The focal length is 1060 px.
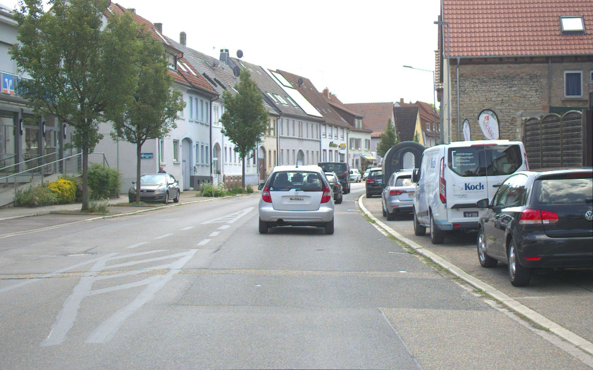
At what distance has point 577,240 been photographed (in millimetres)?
12738

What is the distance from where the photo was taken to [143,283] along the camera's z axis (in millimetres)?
13985

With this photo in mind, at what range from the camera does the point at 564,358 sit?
29.0ft

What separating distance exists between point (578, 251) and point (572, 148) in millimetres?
18312

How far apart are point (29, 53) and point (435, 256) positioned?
24.0 metres

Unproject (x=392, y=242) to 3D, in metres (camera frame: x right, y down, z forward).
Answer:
(2.12, 1.32, 22.90)

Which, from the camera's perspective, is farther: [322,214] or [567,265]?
[322,214]

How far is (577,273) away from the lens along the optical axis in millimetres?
12741

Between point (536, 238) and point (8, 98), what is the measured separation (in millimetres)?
30721

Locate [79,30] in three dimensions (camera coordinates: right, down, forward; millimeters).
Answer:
(-7826, -5465, 38487)

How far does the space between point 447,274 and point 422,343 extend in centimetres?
678

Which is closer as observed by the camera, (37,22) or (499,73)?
(37,22)

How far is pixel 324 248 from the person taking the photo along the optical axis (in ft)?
67.9

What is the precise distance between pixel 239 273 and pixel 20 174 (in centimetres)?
3246

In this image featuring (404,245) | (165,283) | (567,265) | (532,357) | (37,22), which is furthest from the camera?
(37,22)

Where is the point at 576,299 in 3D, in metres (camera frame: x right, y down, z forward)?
(3.35, 1.40, 12.55)

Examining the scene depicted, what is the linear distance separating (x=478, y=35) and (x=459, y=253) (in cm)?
3685

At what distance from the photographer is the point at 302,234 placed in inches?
998

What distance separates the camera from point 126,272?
15.9 m

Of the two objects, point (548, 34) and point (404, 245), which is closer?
point (404, 245)

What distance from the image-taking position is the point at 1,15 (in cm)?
4340

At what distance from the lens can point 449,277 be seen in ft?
51.7

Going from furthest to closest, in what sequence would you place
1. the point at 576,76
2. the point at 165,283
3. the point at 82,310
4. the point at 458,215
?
1. the point at 576,76
2. the point at 458,215
3. the point at 165,283
4. the point at 82,310
